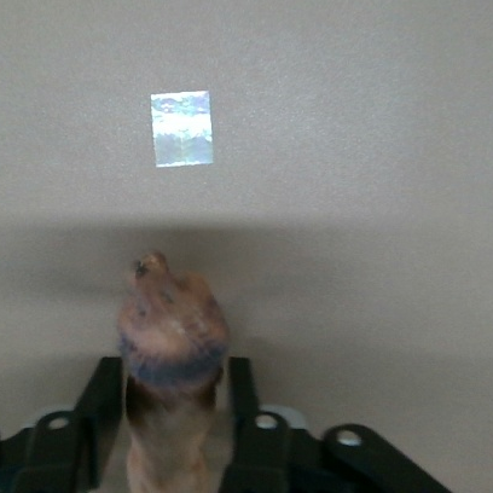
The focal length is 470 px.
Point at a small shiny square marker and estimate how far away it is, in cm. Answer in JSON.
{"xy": [181, 129], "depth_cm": 18.9}
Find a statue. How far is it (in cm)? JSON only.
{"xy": [174, 330], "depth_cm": 12.7}
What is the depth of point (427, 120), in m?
0.189
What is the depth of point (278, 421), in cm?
11.7
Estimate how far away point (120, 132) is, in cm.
18.9
